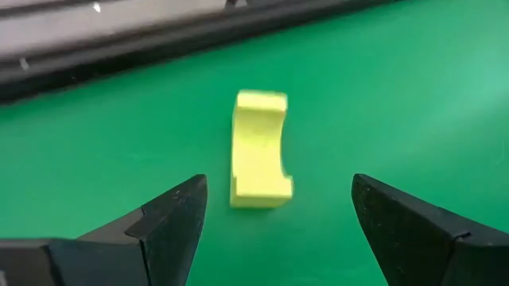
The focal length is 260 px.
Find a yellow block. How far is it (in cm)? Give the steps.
Position in the image: (261, 149)
Opposite edges: (261, 207), (264, 91)
Span in the image = sqrt((264 - 261)^2 + (207 - 91)^2) = 116 px
Actual span ≈ 6.8 cm
Depth = focal length * actual span / span in the image = 260 * 6.8 / 116 = 15.2 cm
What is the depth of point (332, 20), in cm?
23.9
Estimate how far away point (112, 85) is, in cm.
16.7
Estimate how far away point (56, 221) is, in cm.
13.1
